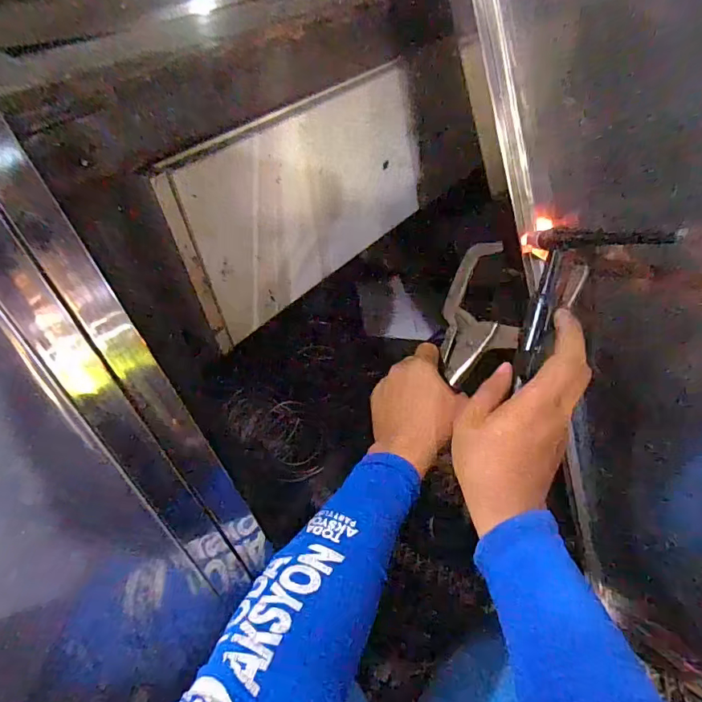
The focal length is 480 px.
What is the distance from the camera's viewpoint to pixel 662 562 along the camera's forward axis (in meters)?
0.703

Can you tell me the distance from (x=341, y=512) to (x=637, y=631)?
1.930 feet

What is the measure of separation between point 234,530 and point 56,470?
0.502 ft

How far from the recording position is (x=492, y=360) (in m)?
0.472

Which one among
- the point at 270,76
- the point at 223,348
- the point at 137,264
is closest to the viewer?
the point at 137,264

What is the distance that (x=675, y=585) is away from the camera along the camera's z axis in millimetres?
687

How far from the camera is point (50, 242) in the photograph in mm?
364

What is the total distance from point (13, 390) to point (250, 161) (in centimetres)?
30.8

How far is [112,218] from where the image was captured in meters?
0.395

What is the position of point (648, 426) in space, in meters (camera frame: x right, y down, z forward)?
(0.467, 0.119, 0.749)

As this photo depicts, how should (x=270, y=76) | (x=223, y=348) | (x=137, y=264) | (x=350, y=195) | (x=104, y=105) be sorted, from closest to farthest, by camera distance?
(x=104, y=105)
(x=137, y=264)
(x=270, y=76)
(x=223, y=348)
(x=350, y=195)

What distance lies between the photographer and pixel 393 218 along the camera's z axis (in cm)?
70.5

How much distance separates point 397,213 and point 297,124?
0.793 feet

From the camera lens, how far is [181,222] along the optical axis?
1.466 ft

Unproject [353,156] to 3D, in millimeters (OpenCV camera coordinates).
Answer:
(2, -241, 590)

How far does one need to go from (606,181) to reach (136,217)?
554 millimetres

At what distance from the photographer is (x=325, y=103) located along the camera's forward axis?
517mm

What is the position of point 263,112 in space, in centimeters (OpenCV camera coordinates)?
(-8.7, -23.9, 47.8)

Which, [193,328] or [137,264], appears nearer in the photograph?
[137,264]

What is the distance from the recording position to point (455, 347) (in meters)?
0.506

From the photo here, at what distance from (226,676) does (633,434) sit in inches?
27.78

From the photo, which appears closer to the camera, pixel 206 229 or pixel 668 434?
pixel 206 229

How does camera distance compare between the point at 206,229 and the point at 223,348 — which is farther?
the point at 223,348
